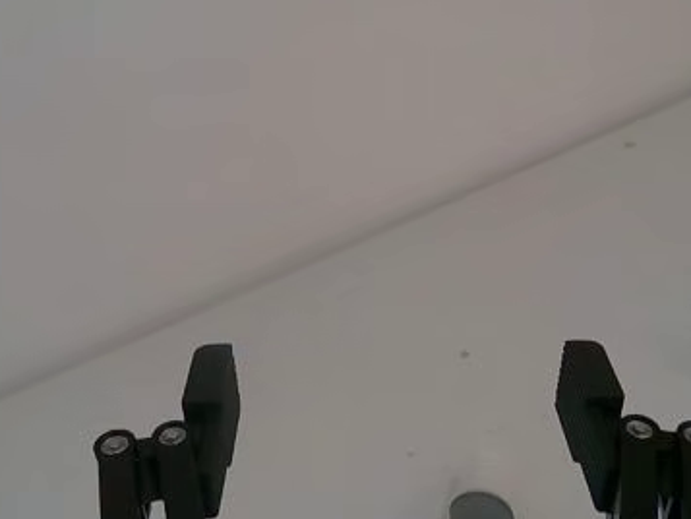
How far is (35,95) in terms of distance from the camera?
16.36 inches

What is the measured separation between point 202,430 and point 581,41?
554 millimetres

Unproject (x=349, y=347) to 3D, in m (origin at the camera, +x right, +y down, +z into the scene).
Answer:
(0.003, 0.053, 0.455)

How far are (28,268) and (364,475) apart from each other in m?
0.231

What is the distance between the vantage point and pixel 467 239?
0.548 meters

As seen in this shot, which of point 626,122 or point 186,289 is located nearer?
point 186,289

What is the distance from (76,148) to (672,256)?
37.2cm

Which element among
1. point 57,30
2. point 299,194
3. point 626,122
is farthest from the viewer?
point 626,122

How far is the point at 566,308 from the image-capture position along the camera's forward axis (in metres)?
0.458

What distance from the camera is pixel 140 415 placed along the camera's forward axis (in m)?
0.435

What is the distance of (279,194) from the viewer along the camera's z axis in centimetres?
51.9

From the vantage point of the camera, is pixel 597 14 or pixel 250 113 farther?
pixel 597 14

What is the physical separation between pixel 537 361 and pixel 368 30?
0.244m

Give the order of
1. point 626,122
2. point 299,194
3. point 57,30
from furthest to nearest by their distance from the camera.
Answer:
point 626,122, point 299,194, point 57,30

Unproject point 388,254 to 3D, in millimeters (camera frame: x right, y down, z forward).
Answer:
(31, -3, 545)

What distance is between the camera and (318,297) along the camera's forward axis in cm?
50.9

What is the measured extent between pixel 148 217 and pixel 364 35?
0.606 feet

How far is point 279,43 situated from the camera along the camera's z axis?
1.570 ft

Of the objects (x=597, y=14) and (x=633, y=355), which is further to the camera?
(x=597, y=14)

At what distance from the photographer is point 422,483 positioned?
35.5cm

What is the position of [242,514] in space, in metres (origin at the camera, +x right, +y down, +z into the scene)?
(-0.048, 0.119, 0.355)

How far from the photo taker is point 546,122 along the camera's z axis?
626mm

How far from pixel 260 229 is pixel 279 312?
0.061 metres
